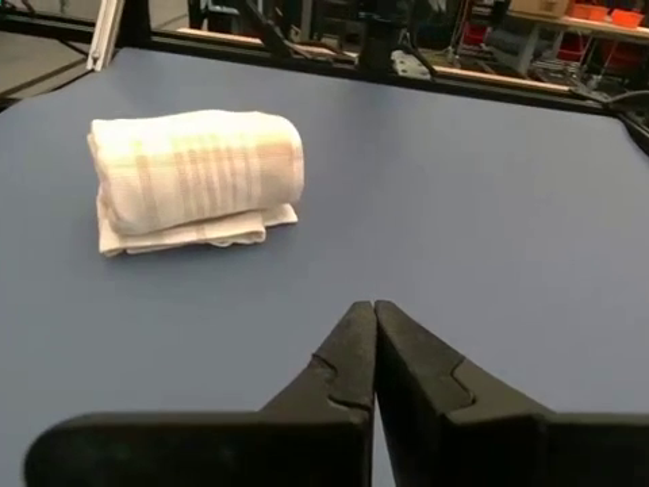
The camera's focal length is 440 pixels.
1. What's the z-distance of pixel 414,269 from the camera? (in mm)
Looks like 311 mm.
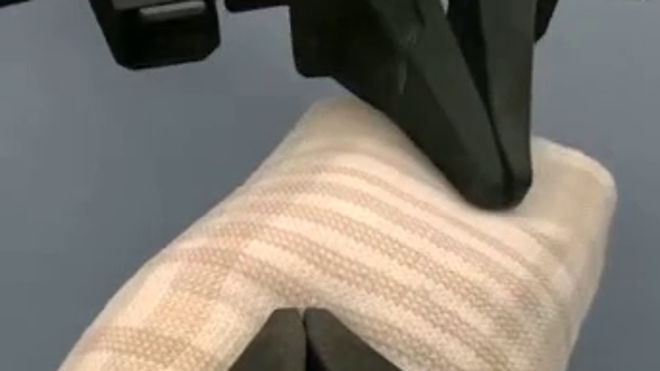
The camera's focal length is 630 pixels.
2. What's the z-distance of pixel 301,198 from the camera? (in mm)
Looks like 121 mm.
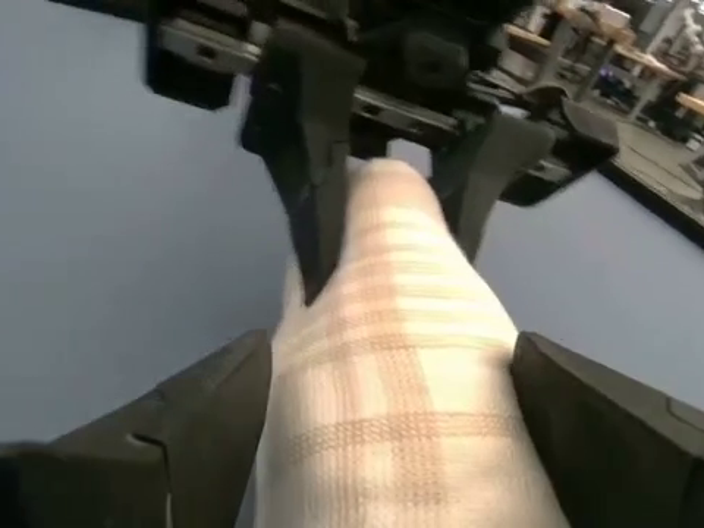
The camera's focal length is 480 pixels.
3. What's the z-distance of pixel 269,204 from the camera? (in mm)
Looks like 270 mm.
